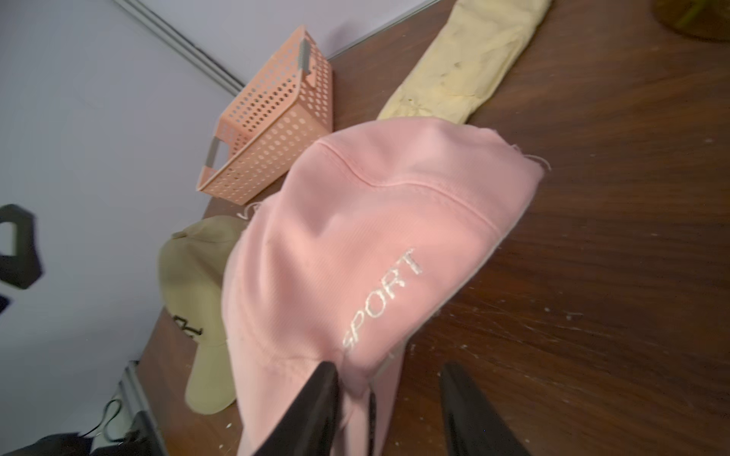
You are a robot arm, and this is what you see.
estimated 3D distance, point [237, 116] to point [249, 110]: 3.6 cm.
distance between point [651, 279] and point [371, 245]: 17.9 cm.
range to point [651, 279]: 15.4 cm.
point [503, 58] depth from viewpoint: 25.9 cm.
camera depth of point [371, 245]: 9.8 cm.
